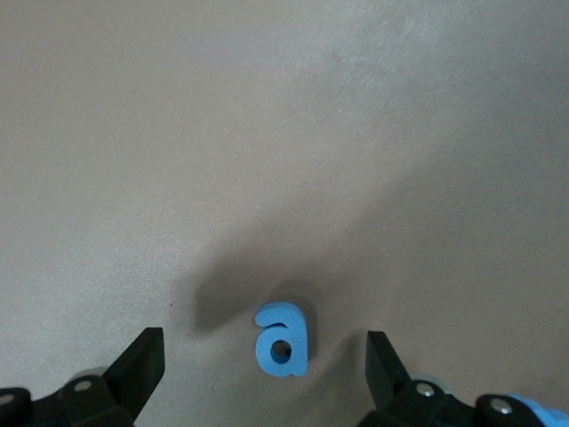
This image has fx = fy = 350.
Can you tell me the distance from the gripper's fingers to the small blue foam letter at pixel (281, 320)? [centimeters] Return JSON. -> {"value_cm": 1.9}
